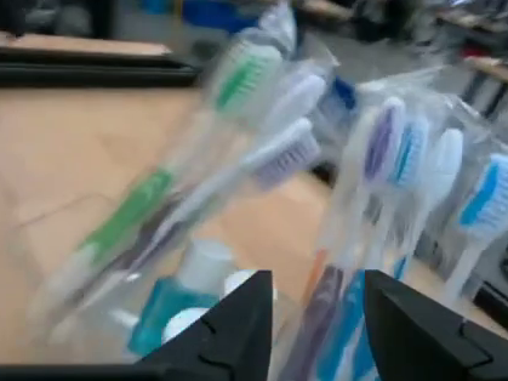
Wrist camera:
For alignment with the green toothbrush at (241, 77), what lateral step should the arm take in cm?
Left by 2.7 cm.
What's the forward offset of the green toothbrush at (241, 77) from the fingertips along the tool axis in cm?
Around 8.0 cm.
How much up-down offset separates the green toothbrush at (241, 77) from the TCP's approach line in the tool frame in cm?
Up by 5.3 cm.
